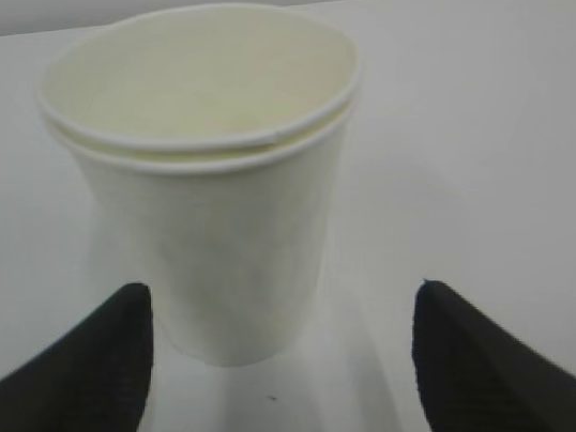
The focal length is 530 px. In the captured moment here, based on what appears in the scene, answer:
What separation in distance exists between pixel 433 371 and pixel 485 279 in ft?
0.290

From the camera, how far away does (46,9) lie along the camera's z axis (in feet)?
1.190

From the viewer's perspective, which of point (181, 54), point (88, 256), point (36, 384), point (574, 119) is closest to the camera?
point (36, 384)

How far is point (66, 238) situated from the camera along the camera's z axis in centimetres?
20.5

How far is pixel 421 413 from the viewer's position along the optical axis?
0.152 metres

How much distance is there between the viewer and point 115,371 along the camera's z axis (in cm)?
9.5

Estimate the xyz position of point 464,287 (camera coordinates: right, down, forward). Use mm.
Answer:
(60, 24, 185)

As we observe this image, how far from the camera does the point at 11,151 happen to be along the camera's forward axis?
24.9cm

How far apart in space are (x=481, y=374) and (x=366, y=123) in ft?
0.615

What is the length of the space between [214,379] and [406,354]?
59 mm

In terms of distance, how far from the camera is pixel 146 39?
0.141 m

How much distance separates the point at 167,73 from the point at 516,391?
112mm

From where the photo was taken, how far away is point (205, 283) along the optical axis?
133 mm

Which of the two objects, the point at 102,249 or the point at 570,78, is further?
the point at 570,78

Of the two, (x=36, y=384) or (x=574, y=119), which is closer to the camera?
(x=36, y=384)

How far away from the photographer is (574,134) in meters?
0.251

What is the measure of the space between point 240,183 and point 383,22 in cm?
28.3

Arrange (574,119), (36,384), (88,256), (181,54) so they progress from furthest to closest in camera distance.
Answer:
(574,119) > (88,256) > (181,54) > (36,384)

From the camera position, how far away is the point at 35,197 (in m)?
0.223

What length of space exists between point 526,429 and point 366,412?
0.269 ft

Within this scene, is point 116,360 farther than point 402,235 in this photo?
No

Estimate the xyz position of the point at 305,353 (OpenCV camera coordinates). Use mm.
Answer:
(5, 42, 167)

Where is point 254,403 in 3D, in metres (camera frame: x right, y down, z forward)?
(-0.010, 0.054, 0.155)
